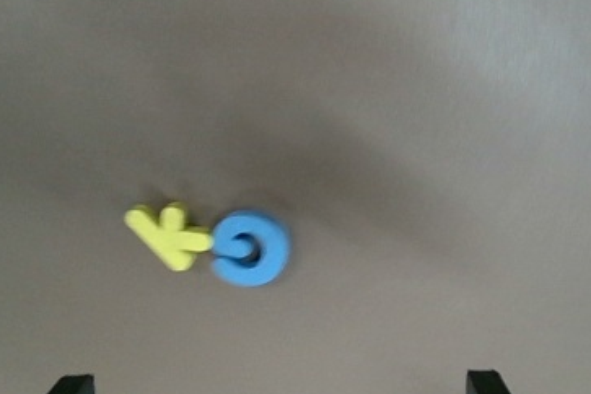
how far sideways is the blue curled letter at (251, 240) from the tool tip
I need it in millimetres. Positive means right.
-18
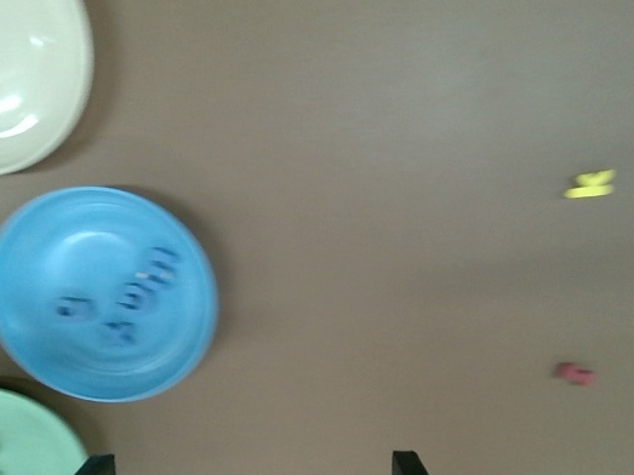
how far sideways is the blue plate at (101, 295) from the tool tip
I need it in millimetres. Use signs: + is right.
-157
